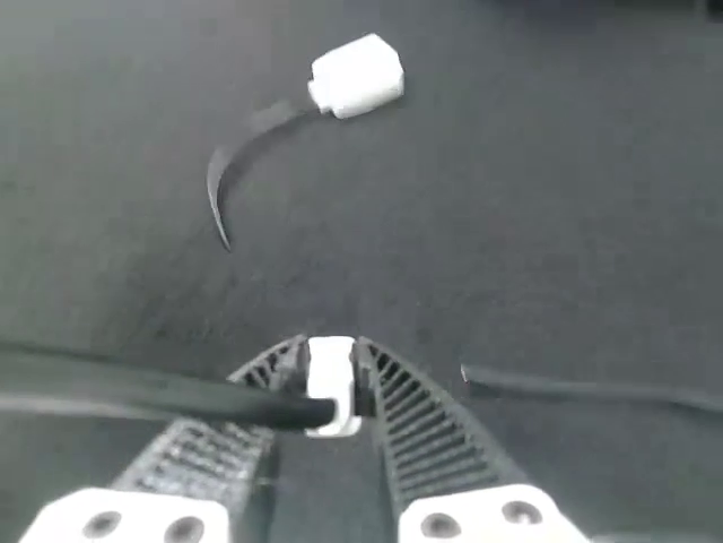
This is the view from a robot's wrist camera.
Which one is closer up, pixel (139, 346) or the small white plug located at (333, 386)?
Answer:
Looks like the small white plug located at (333, 386).
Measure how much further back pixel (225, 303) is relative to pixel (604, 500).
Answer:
Roughly 51 millimetres.
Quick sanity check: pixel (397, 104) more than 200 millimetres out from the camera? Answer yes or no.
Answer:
yes
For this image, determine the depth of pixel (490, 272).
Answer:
It's 231 millimetres away.
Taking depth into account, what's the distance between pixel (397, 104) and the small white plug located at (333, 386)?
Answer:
roughly 216 millimetres
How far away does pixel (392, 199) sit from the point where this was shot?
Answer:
I'd estimate 257 millimetres.
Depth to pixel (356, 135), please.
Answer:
Estimated at 282 millimetres.
